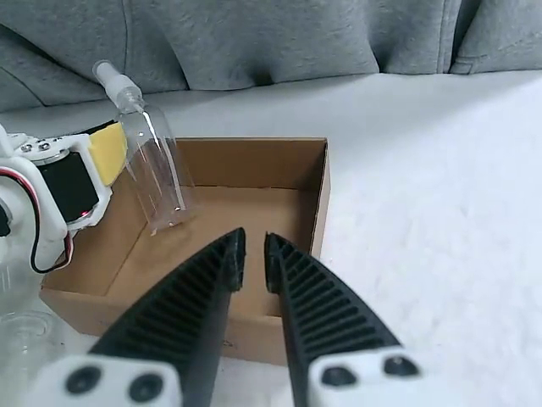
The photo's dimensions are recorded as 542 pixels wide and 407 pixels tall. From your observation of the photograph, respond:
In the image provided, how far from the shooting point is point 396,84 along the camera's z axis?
1.384 feet

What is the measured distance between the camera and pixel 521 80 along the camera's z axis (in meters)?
0.40

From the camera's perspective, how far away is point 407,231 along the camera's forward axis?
0.983ft

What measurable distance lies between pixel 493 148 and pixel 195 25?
0.29 m

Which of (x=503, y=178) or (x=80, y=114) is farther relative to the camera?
(x=80, y=114)

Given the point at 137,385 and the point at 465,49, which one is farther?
the point at 465,49

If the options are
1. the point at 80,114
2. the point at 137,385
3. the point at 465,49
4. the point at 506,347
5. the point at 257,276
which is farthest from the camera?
the point at 80,114

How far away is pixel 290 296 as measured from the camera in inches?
4.25

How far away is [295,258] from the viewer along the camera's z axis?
127 mm

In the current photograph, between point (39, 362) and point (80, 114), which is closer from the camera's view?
point (39, 362)

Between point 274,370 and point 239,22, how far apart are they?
28.3 cm

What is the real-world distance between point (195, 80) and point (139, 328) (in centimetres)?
36.6

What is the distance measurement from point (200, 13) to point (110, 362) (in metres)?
0.32

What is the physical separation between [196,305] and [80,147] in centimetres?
15.5

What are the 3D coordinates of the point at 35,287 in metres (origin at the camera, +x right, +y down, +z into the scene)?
(-0.194, 0.066, 0.304)

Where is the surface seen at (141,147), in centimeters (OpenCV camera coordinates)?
(-9.6, -3.9, 26.7)

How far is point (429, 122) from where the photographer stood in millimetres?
385

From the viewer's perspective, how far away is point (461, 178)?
0.33m

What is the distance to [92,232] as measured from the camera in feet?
0.89

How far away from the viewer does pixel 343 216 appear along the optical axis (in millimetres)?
321

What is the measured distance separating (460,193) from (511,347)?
0.428ft

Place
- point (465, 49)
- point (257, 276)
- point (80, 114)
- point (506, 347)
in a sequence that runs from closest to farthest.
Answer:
point (506, 347) → point (257, 276) → point (465, 49) → point (80, 114)

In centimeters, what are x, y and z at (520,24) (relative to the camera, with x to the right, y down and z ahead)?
(21.1, -15.7, 33.3)
